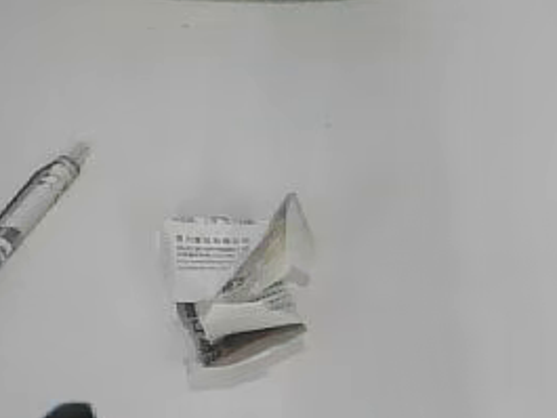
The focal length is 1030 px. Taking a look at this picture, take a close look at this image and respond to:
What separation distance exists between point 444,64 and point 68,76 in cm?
17.9

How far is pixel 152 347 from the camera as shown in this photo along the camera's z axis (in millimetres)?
399

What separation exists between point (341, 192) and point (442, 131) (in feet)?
0.197

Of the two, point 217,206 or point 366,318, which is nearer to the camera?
point 366,318

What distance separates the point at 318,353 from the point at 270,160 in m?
0.104

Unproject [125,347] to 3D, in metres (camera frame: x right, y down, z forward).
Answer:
(-0.058, 0.053, 0.400)

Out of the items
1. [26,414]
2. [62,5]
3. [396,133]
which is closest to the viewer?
[26,414]

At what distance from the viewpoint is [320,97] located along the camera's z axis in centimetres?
48.7

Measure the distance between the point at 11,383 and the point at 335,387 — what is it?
120 mm

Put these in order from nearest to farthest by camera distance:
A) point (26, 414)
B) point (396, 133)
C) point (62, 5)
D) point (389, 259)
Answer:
point (26, 414) < point (389, 259) < point (396, 133) < point (62, 5)

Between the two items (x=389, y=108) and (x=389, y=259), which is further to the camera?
(x=389, y=108)

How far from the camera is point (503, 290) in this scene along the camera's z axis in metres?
0.411

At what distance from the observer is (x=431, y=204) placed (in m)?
0.442

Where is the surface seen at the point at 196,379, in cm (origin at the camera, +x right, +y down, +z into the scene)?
(-3.1, 6.4, 39.0)

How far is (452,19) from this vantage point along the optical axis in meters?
0.520

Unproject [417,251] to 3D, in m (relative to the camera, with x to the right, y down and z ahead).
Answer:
(0.058, 0.017, 0.426)

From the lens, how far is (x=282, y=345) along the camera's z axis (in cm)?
39.7

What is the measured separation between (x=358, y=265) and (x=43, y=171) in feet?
0.462

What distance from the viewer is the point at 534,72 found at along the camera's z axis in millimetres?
494

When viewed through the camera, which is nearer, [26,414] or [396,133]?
[26,414]

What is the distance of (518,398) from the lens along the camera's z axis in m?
0.379

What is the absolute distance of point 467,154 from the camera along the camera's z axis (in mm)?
460

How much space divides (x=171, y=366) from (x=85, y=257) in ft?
0.216
